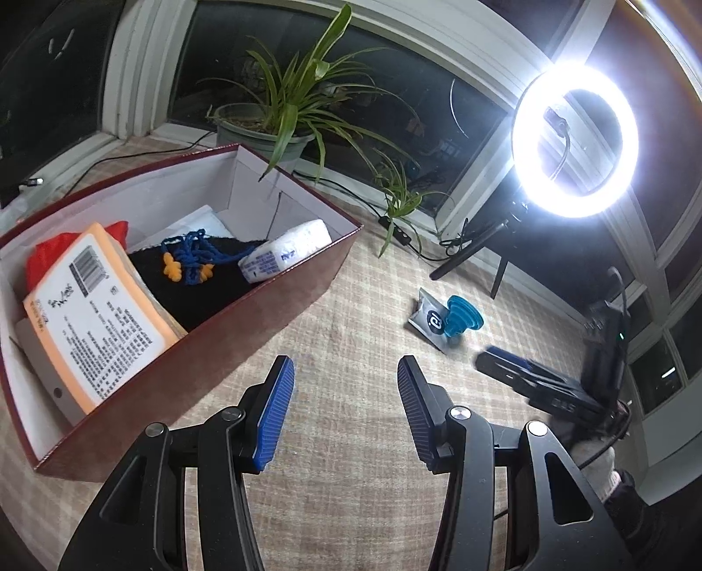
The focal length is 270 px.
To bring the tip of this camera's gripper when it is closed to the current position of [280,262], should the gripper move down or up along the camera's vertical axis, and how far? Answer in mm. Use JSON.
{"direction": "up", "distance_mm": 56}

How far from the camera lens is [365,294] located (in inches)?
13.52

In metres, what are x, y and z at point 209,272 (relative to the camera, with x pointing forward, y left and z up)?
(0.197, 0.110, 0.016)

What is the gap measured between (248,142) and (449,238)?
0.42m

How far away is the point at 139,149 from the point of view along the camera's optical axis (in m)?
0.34

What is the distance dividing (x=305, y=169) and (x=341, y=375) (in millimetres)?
380

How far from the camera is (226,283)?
0.690 ft

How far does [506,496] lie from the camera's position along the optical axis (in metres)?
0.22

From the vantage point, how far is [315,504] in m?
0.17

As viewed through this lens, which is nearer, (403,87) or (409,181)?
(403,87)

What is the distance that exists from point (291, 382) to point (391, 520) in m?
0.18

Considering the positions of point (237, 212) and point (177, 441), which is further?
point (237, 212)

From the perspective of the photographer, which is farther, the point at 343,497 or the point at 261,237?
the point at 261,237

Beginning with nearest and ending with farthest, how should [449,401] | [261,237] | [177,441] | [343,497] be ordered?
[177,441] < [449,401] < [343,497] < [261,237]

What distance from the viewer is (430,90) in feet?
1.17

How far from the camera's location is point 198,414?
0.576 ft

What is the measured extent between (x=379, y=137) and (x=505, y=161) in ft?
0.77

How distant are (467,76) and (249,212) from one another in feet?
1.35

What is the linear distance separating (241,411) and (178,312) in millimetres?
126

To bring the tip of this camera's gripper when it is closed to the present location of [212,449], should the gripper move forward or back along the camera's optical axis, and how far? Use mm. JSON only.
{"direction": "back", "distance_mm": 72}

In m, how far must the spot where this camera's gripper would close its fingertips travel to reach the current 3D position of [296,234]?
0.10

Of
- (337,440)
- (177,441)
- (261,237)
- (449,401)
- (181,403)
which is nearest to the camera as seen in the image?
(177,441)

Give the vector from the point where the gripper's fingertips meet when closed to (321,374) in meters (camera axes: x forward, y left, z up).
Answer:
(0.118, 0.024, -0.043)

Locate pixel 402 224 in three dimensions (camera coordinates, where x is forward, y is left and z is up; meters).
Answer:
(0.515, -0.111, 0.135)

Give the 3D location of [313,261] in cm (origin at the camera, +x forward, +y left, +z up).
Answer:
(19.6, 2.5, 2.3)

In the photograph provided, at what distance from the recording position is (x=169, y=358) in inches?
4.25

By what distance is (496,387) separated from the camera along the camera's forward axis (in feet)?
1.10
